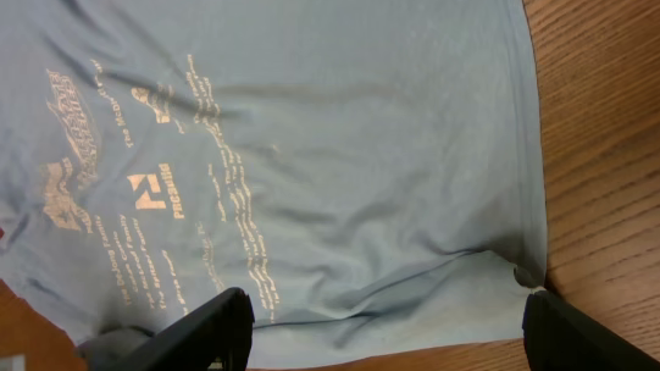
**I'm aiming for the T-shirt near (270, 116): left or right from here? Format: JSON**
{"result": "left"}

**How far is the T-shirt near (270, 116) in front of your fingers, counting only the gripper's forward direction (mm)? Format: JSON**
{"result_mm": 230}

